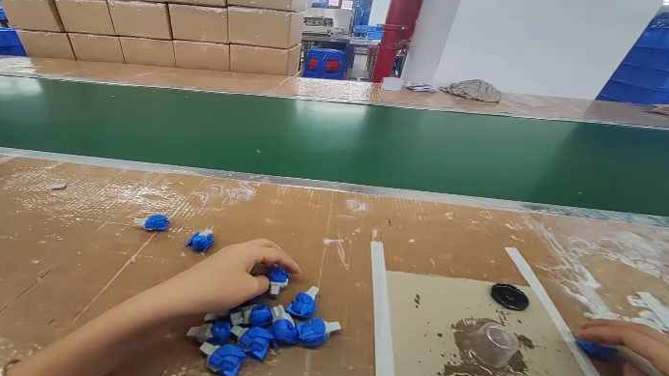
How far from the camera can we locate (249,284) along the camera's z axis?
0.947 feet

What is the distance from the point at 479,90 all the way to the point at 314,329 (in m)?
1.274

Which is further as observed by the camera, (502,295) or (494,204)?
(494,204)

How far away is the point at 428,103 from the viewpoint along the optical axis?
1.177 metres

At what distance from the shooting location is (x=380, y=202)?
0.516 metres

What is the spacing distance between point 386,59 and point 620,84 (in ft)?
3.852

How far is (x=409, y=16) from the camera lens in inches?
66.21

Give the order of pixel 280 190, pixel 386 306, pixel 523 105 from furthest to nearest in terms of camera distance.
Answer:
1. pixel 523 105
2. pixel 280 190
3. pixel 386 306

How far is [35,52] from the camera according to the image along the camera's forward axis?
1577 mm

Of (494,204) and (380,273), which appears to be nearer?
(380,273)

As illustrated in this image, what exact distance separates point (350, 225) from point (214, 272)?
8.88 inches

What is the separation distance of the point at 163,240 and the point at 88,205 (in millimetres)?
160

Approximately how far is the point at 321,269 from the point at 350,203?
15.4 centimetres

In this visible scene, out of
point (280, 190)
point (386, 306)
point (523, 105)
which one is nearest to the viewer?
point (386, 306)

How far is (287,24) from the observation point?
127.1 cm

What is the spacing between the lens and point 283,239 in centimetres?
42.1

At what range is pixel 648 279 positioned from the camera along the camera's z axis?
45.4cm

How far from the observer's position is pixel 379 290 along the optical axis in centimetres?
37.7

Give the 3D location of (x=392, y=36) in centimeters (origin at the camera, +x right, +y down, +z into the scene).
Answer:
(36.0, -121.9, 174.7)

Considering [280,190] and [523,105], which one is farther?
[523,105]

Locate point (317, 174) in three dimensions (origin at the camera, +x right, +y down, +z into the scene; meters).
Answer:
(-0.080, -0.086, 1.386)

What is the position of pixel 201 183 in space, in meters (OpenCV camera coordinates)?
(-0.228, -0.011, 0.513)

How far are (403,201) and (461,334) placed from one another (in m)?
0.240
